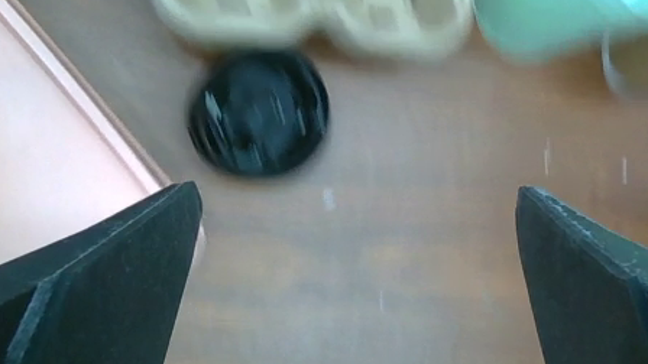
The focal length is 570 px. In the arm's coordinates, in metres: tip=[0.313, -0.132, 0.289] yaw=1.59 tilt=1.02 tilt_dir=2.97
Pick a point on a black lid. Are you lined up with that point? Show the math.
Black lid: pixel (259, 110)
Going straight down, the gripper lands at: (253, 193)
Gap right in the picture ~ -0.003 m
Gap up in the picture ~ 0.054 m
Picture right, in the arm's axes = (cos(yaw), sin(yaw)) = (cos(1.59), sin(1.59)) = (-0.019, 1.000)
Picture up, in the arm's axes = (-sin(yaw), cos(yaw)) = (-1.000, -0.019)
Move = gap right * picture right + gap up * picture up = -0.003 * (-0.019, 1.000) + 0.054 * (-1.000, -0.019) = (-0.054, -0.004) m
New position = tip + move = (0.313, -0.132) + (-0.054, -0.004) = (0.259, -0.136) m
Distance to move = sqrt((-0.054)**2 + (-0.004)**2) = 0.054 m
Lined up (within 0.02 m)? 0.054 >= 0.02, so no
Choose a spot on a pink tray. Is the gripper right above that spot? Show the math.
Pink tray: pixel (48, 163)
Going straight down, the gripper lands at: (253, 193)
Gap right in the picture ~ -0.130 m
Gap up in the picture ~ 0.017 m
Picture right, in the arm's axes = (cos(yaw), sin(yaw)) = (cos(1.59), sin(1.59)) = (-0.019, 1.000)
Picture up, in the arm's axes = (-sin(yaw), cos(yaw)) = (-1.000, -0.019)
Move = gap right * picture right + gap up * picture up = -0.130 * (-0.019, 1.000) + 0.017 * (-1.000, -0.019) = (-0.015, -0.130) m
New position = tip + move = (0.313, -0.132) + (-0.015, -0.130) = (0.298, -0.262) m
Distance to move = sqrt((-0.015)**2 + (-0.130)**2) = 0.131 m
Lined up (within 0.02 m)? 0.131 >= 0.02, so no
